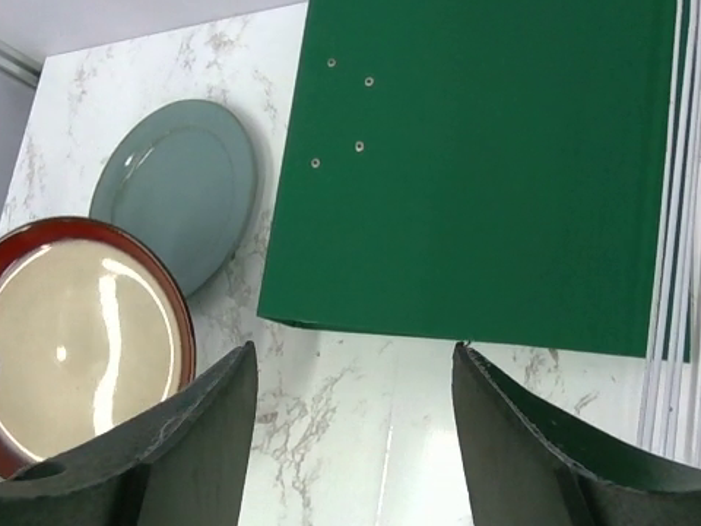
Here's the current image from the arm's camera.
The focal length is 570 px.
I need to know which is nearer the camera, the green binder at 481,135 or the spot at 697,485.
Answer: spot at 697,485
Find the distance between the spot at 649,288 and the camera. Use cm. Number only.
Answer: 35.4
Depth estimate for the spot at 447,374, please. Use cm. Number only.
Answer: 41.3
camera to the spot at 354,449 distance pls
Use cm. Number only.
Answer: 43.2
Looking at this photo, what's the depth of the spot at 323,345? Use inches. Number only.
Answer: 18.4
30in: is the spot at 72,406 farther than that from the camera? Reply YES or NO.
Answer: NO
